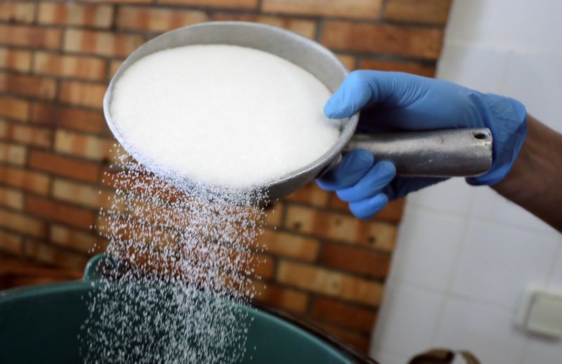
depth from camera for the metal handle
(a) 482 mm (b) 335 mm
(a)

What's the camera depth reading for the point at [460, 150]?
(a) 479 mm (b) 297 mm
(a)

Range to the point at [49, 292]?
(a) 2280 mm (b) 532 mm (c) 4720 mm (d) 1102 mm
(b)

How far is the metal handle seen at [431, 152] located from the point at [553, 154]?
(a) 128 mm (b) 210 mm
(b)

I'd like to know the distance between the point at [460, 150] and the point at [49, 292].
(a) 254 mm (b) 422 mm
(b)

Please report the distance between the lens and the point at [553, 154].
(a) 601 mm (b) 915 mm (c) 1394 mm
(a)

In this picture, how far from the camera is the point at [407, 121]?
(a) 304 mm (b) 565 mm
(b)

